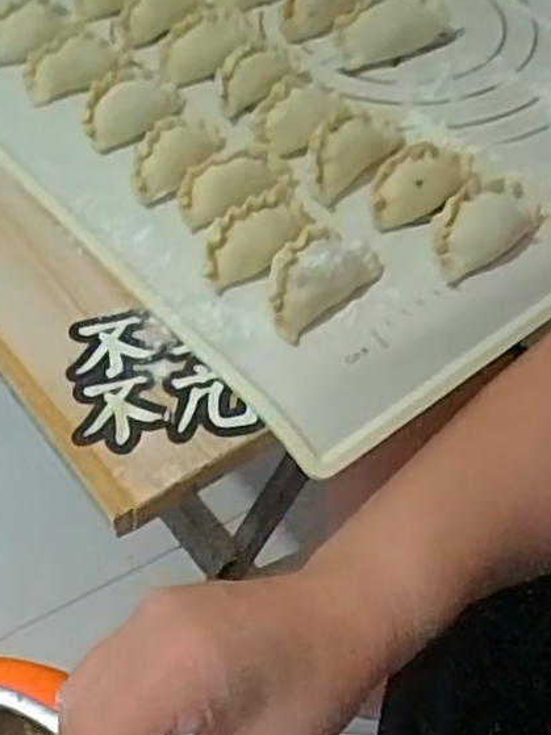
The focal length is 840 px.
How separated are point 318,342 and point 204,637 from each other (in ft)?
0.483

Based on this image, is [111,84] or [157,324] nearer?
[157,324]

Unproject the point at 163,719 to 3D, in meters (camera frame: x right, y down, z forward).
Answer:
(-0.033, 0.103, 0.233)

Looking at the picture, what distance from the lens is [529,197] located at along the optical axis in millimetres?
410

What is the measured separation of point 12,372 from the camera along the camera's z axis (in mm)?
344

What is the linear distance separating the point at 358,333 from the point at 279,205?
7.1 centimetres

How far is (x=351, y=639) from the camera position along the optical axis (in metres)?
0.277

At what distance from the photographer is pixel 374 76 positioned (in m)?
0.477

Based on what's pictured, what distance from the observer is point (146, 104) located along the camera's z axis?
44.3cm

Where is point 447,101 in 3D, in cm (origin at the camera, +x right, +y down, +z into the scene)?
(8.8, -13.5, 46.7)

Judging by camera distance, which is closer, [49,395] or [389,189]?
[49,395]

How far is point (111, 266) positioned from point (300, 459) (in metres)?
0.128

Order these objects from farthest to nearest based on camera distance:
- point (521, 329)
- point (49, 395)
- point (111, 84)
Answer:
point (111, 84) > point (521, 329) > point (49, 395)

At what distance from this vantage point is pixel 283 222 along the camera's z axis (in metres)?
0.390

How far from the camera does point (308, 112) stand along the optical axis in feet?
1.438

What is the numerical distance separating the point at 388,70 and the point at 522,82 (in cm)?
7.1

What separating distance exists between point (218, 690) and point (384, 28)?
0.374 metres

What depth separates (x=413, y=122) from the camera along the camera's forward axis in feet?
1.479

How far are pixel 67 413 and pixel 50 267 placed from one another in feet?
0.262

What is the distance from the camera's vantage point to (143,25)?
48.9 centimetres

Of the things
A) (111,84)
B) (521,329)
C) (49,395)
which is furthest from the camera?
(111,84)

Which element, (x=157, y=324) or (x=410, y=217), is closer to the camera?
(x=157, y=324)

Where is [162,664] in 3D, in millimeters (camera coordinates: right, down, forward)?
(-34, 89, 241)
